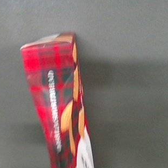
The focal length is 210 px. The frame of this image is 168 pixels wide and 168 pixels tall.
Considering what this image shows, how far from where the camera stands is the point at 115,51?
27.0 centimetres

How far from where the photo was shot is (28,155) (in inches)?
11.80

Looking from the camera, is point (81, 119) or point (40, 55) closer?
point (40, 55)

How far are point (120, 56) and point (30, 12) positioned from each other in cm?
12.2

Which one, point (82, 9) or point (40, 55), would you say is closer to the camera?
point (40, 55)

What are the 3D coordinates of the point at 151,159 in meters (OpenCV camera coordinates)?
(0.098, 0.112, 0.314)

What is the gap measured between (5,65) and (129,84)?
162 millimetres

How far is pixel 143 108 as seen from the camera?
11.49 inches

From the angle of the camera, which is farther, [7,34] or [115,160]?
[115,160]

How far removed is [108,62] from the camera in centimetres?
27.3

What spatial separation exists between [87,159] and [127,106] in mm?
93

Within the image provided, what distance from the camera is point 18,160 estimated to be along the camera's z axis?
0.300 metres

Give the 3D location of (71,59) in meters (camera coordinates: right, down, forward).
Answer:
(-0.011, -0.019, 0.173)

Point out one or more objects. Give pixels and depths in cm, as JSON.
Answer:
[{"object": "box", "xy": [59, 106], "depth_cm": 17.2}]

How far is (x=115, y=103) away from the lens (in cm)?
28.7

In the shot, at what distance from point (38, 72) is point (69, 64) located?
0.086 ft

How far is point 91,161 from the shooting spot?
0.260 metres

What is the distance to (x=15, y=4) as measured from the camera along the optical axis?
247mm
